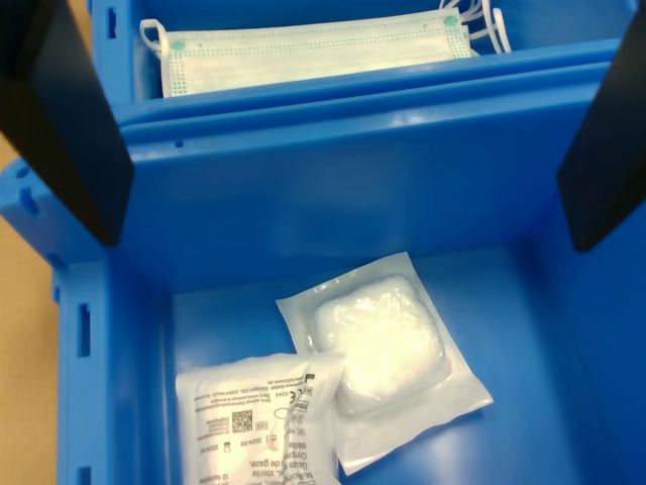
1. What is the distance between the camera and the cotton packet at 257,424?
239 millimetres
2. What's the camera's distance to the padded unprinted packet at 384,354?
272 millimetres
3. ok so point 247,241 and point 472,279, which one is further away from the camera in this shot
point 472,279
4. How far is the bin at 333,202 from where the picture was taken?
256 millimetres
5. I want to know how far point 516,227 is from the camera.
311 millimetres
6. Which of point 252,143 and point 174,19 is the camera farther from?
point 174,19
7. Report the point-to-point distance between point 472,279 and the cotton packet at 257,424.
138 millimetres
8. What distance separates point 136,455 from the camera?
243 millimetres
